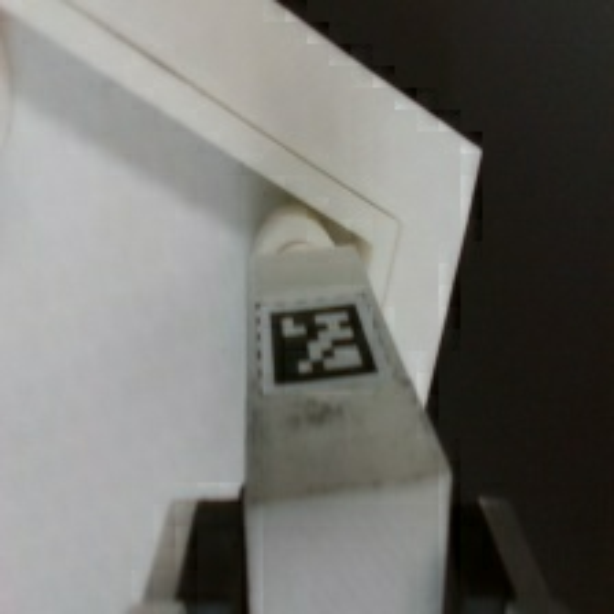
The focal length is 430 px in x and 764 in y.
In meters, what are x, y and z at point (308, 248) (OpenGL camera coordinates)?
(-0.001, 0.010, -0.136)

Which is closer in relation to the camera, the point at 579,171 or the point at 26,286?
the point at 26,286

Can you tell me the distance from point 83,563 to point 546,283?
0.634 feet

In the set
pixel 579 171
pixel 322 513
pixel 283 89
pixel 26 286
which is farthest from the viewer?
pixel 579 171

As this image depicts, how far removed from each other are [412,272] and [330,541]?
0.082 m

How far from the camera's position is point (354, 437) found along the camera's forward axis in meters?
0.074

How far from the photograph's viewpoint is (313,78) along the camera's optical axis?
129 millimetres

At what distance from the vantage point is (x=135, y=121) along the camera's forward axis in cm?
15.0

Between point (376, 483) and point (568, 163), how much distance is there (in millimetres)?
146

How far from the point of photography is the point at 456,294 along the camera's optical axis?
173mm

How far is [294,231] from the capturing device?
0.141 metres

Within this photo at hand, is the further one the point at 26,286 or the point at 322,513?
the point at 26,286

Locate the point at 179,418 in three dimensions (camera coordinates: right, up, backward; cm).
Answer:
(-5.0, -2.5, -16.4)

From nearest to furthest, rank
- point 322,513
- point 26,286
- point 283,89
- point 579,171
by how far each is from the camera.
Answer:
point 322,513
point 283,89
point 26,286
point 579,171

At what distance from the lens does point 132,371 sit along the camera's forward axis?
16.0cm

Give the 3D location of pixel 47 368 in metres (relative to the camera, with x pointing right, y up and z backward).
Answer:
(-0.095, -0.014, -0.157)

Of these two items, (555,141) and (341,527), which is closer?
(341,527)

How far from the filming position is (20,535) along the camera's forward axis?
0.163 metres

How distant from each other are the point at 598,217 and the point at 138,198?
179 mm

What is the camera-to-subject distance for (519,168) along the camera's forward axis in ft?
0.557

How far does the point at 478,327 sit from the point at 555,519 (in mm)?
63

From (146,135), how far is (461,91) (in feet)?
0.378

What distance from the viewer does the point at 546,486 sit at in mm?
188
